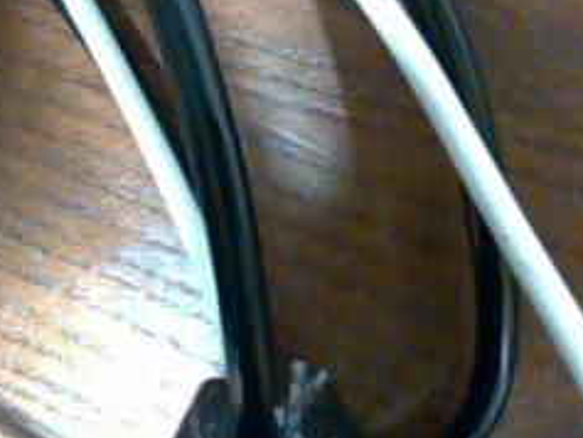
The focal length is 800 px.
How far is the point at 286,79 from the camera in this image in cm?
8.9

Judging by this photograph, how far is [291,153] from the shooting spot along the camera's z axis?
90mm

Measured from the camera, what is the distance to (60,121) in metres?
0.096

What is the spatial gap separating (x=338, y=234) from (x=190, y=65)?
25 millimetres

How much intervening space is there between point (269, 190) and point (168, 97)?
1.6cm

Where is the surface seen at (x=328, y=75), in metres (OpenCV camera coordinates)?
(0.004, -0.016, 0.088)

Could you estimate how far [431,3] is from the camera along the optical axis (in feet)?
0.266

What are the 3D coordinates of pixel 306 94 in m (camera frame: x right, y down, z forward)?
(0.002, -0.014, 0.089)

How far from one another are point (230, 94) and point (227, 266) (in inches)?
0.77

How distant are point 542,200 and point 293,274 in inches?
1.13

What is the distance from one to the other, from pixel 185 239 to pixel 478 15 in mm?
41

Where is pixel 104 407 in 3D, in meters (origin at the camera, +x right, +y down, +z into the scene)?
(-0.024, 0.024, 0.103)

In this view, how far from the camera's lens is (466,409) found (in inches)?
3.51

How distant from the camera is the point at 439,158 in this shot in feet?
0.287

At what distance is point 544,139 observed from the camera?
0.277 feet

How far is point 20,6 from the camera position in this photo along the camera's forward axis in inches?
3.67

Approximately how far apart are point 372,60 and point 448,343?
33 mm

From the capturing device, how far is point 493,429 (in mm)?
89
